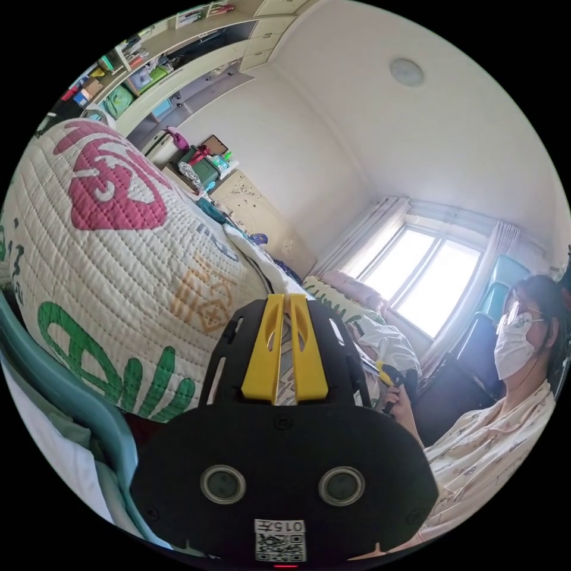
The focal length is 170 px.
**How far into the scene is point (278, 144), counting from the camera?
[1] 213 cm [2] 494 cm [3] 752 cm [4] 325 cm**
[1]

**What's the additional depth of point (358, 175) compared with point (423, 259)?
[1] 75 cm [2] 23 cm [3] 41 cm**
[1]

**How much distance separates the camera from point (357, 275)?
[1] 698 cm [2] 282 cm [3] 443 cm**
[2]

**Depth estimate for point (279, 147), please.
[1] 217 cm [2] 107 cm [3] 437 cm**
[1]

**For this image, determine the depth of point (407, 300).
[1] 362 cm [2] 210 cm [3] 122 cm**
[2]

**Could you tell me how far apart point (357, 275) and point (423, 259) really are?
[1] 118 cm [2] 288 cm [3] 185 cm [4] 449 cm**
[1]

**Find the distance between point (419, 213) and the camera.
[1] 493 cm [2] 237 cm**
[2]

